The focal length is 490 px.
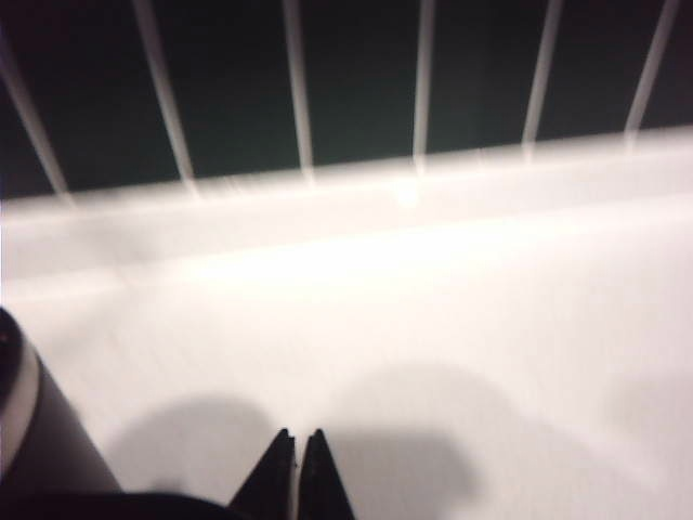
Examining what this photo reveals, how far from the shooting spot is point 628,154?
356mm

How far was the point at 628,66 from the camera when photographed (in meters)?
0.319

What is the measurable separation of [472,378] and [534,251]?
132mm

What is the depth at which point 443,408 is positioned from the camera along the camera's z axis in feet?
0.831

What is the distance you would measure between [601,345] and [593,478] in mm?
87

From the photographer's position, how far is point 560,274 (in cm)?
33.6

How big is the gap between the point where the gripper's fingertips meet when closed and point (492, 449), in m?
0.166

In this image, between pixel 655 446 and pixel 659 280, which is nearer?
pixel 655 446

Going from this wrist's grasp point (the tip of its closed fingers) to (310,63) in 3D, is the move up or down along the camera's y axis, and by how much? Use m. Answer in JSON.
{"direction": "up", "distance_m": 0.150}

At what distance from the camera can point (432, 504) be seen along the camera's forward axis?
21.5 centimetres

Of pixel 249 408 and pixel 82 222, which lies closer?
pixel 249 408

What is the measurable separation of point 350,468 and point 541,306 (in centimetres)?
16.1

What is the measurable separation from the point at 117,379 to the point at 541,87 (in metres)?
0.312

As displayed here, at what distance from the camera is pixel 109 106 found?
28.6 centimetres

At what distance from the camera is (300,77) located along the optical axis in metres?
0.288

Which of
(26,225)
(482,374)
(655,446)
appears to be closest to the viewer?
(655,446)

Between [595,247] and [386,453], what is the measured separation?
22.6cm

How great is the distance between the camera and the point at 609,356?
10.89 inches

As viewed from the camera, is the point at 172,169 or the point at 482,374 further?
the point at 172,169

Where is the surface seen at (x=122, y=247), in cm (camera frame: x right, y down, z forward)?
(-15.3, -0.7, 32.8)

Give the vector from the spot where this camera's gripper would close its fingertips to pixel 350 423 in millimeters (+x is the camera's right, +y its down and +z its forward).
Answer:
(8, 46, 154)

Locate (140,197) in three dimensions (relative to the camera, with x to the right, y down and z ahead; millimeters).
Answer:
(-138, -39, 320)

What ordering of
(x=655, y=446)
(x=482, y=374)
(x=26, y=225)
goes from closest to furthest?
(x=655, y=446), (x=482, y=374), (x=26, y=225)

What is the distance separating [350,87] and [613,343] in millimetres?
216

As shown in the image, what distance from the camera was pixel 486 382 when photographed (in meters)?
0.266

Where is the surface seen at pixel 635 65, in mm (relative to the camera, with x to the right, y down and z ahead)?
(182, -125, 319)

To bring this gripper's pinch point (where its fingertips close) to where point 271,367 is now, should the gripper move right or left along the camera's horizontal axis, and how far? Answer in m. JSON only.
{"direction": "left", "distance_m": 0.037}
